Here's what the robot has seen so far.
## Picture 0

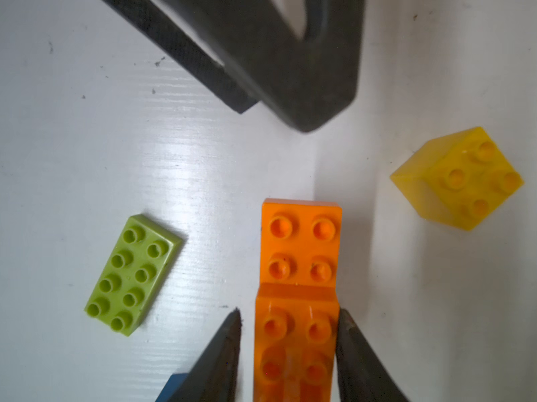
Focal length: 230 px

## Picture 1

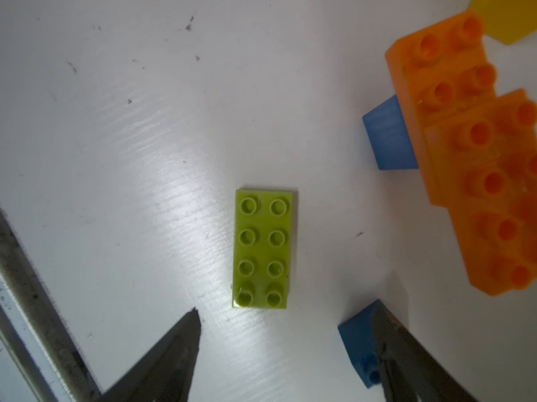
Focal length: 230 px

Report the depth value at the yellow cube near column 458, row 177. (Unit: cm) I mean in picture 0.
9.3 centimetres
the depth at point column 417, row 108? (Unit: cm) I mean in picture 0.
13.1 centimetres
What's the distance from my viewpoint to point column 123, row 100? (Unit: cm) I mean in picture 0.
14.1 centimetres
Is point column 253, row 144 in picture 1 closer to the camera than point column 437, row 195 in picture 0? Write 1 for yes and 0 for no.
0
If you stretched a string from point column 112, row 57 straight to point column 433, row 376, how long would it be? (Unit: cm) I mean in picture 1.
19.1 centimetres
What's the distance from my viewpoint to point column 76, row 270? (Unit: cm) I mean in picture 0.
15.4 centimetres
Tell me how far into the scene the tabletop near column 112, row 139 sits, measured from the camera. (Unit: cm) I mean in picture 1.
13.2 centimetres
